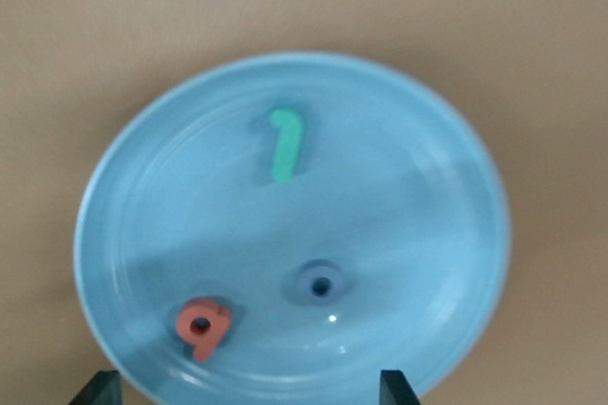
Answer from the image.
measured fingertip distance to the blue plate near [387, 208] ... 10.3 cm.
